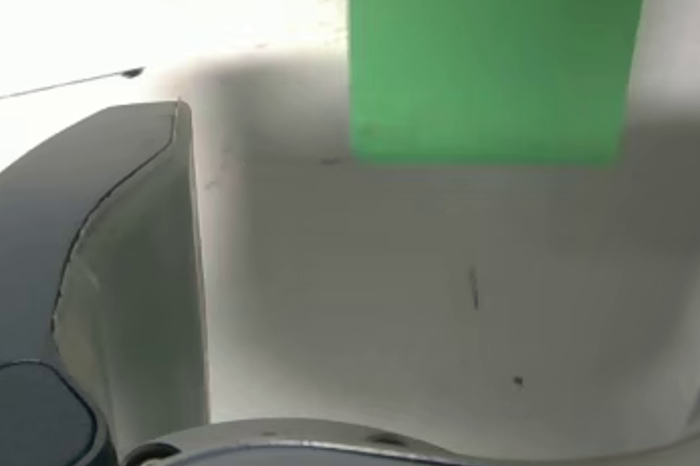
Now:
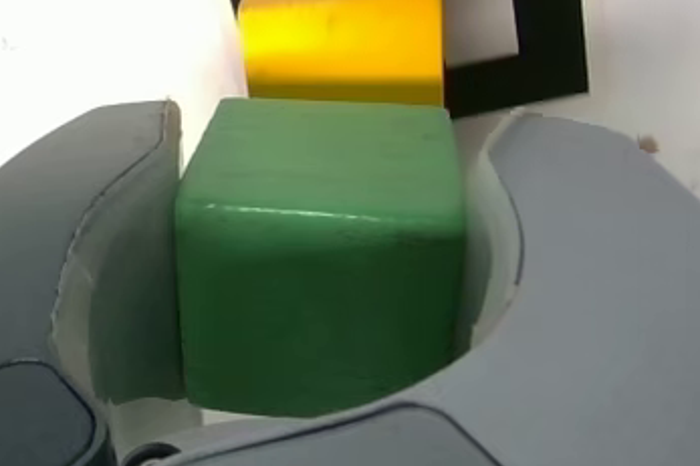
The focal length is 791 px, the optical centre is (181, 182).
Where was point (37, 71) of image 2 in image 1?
out of view
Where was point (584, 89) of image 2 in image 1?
out of view
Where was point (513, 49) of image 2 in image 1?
out of view
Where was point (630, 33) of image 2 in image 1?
out of view
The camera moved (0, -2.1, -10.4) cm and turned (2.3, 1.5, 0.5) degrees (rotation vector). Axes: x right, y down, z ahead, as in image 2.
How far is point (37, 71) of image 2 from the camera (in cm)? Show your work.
In image 1: out of view, so can't triangulate
Depth by eye ≈ 26.5 cm
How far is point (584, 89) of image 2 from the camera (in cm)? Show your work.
In image 1: out of view, so can't triangulate
Depth by eye ≈ 23.6 cm
